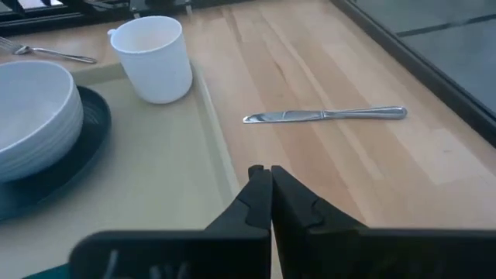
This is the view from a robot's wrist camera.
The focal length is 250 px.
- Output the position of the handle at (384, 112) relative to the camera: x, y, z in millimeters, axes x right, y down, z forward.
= (186, -36, 335)
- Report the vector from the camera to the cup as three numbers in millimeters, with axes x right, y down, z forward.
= (-134, -135, 337)
